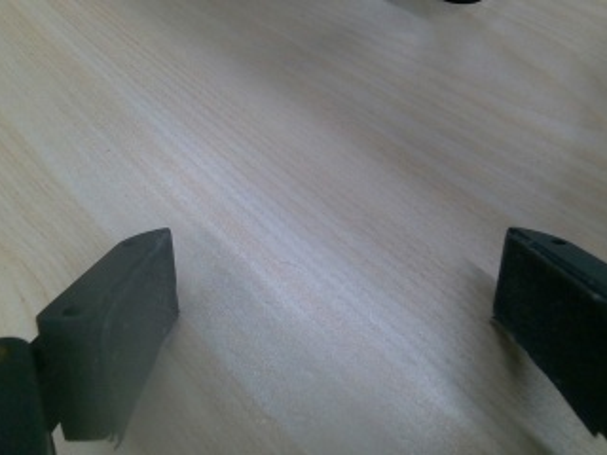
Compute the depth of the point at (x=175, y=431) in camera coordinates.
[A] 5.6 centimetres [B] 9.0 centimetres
[B]
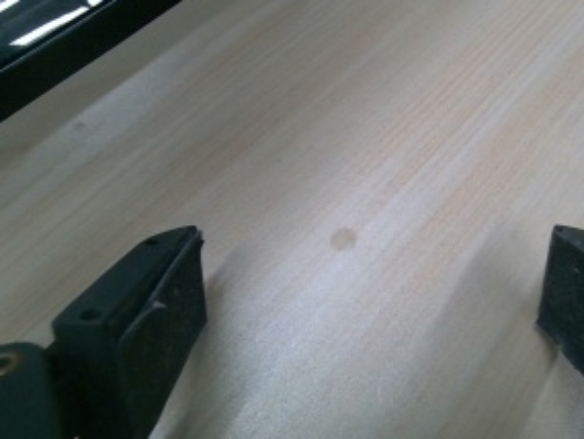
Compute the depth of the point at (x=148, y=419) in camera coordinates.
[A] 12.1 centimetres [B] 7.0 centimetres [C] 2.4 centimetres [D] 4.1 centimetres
[B]
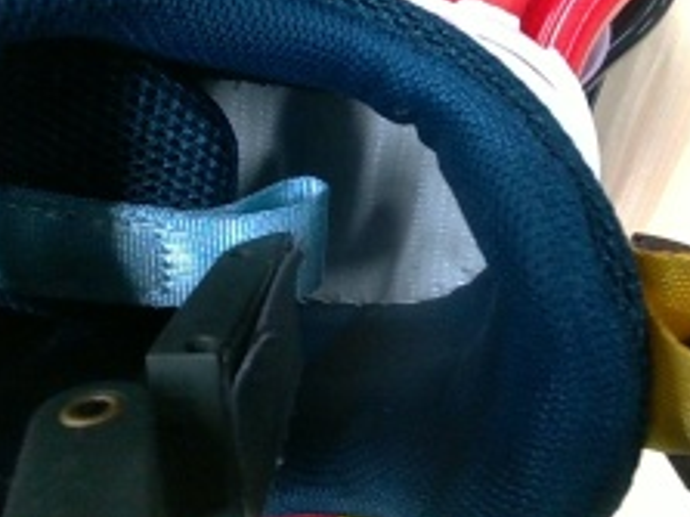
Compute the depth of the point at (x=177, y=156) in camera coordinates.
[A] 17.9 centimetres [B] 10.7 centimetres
[B]
